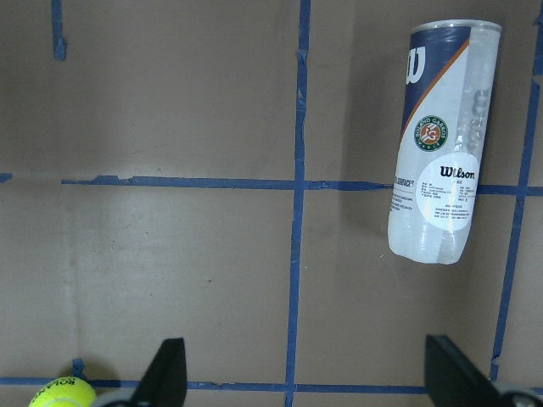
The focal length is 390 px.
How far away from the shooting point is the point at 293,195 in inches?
16.39

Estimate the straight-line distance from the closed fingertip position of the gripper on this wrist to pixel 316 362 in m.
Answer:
0.32

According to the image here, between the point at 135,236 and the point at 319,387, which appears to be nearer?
the point at 135,236

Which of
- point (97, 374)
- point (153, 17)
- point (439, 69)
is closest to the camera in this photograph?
point (439, 69)

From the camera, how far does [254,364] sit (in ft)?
1.48

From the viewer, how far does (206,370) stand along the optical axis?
1.487ft

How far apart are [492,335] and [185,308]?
352 millimetres

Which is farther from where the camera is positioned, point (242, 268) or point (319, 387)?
point (319, 387)

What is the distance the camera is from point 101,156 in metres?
0.41

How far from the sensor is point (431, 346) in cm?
14.0

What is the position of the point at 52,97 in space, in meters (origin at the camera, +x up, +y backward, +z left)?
(0.104, -0.396, 0.227)

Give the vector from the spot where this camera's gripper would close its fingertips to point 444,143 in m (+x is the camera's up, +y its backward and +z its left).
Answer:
(0.110, -0.180, -0.134)

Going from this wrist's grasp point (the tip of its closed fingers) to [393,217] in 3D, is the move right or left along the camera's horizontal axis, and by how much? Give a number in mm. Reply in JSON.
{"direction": "right", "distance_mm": 102}

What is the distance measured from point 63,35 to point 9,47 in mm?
56

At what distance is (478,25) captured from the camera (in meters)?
0.32

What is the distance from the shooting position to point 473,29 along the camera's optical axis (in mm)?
322

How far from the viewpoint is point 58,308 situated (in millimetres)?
438

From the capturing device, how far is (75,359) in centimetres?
44.9

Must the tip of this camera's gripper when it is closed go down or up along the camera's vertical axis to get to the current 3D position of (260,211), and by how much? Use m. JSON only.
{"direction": "up", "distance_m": 0.049}

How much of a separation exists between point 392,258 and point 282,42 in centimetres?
25.5

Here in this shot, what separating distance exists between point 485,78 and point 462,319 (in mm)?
266

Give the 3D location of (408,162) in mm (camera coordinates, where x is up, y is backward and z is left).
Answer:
(35, -358, -121)

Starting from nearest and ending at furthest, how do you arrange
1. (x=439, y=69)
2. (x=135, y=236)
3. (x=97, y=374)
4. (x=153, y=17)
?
(x=439, y=69) → (x=153, y=17) → (x=135, y=236) → (x=97, y=374)

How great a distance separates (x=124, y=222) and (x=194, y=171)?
3.73 inches

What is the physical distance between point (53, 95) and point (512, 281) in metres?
0.53

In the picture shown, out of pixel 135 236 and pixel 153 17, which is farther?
pixel 135 236

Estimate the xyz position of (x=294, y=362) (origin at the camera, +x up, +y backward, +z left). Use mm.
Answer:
(-187, -453, -21)
